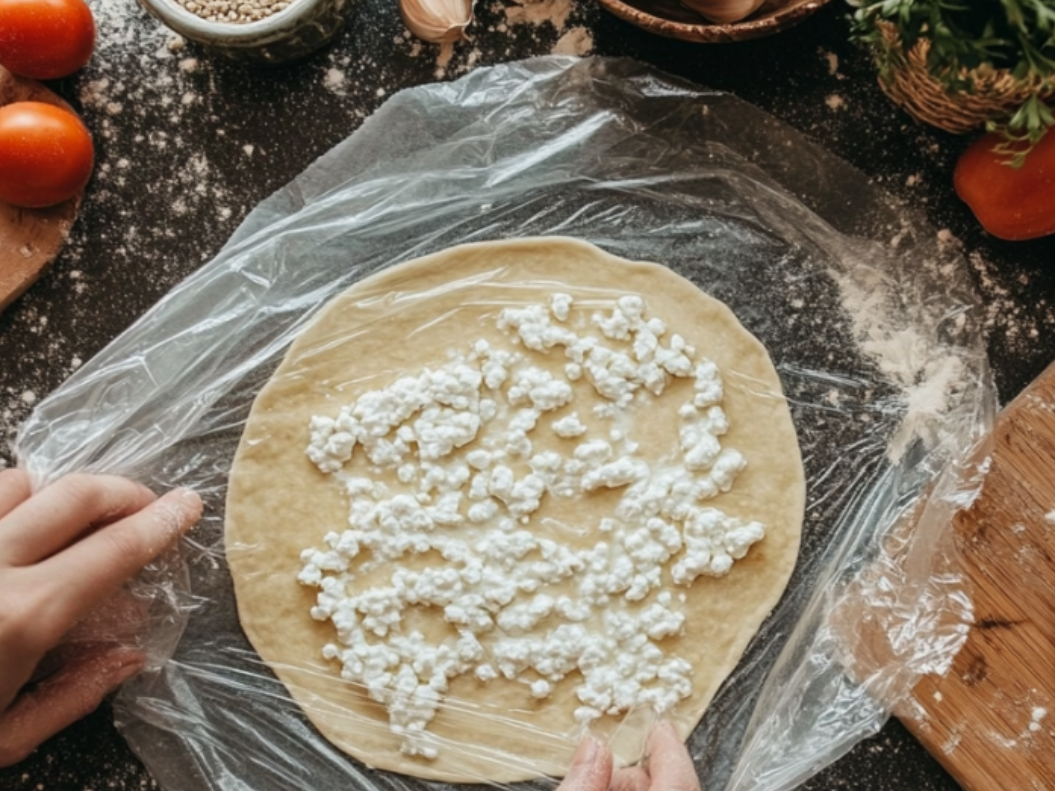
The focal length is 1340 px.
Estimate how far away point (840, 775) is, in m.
0.562
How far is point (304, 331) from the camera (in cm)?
55.3
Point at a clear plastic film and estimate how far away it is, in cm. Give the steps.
Location: (627, 203)
Edges: (118, 697), (940, 247)
Size in pixels = sqrt((940 - 118)**2 + (697 - 247)**2) = 937 px
True size ~ 39.0 cm
Distance from the camera = focal length * true size / size in pixels = 1340 * 39.0 / 937 = 55.8 cm
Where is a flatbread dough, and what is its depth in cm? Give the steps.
Location: (442, 330)
Edges: (235, 581), (780, 390)
Size in pixels = sqrt((780 - 235)**2 + (581 - 390)**2) = 577 px
True size ~ 24.0 cm
Distance from the camera = focal length * true size / size in pixels = 1340 * 24.0 / 577 = 55.7 cm
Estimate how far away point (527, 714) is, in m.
0.556
